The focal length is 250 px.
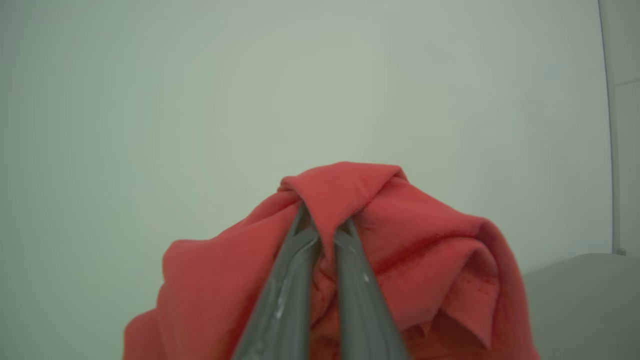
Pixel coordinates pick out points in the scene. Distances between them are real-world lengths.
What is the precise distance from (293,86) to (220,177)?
0.285 meters

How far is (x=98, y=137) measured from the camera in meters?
0.452

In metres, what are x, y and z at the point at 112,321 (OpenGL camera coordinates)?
(-0.425, -0.269, -0.458)

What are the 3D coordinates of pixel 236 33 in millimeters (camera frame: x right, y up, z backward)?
(-200, 365, -549)

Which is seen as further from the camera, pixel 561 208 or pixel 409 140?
pixel 561 208

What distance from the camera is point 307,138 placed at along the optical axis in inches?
23.97

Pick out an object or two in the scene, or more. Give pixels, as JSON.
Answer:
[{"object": "clothing", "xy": [399, 250]}]

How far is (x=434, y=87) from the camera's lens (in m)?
0.733

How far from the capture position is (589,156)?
95.2 cm

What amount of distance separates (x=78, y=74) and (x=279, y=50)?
0.416 meters

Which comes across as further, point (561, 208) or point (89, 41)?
point (561, 208)

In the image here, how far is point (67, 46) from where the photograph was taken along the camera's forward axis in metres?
0.421

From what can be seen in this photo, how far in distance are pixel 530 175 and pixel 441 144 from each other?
438 millimetres

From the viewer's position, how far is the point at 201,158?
52.3 centimetres

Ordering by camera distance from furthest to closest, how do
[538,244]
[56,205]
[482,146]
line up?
1. [538,244]
2. [482,146]
3. [56,205]

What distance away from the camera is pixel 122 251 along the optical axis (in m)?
0.467

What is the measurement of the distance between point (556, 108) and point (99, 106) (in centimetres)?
141.8

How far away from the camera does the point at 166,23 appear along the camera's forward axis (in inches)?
19.47
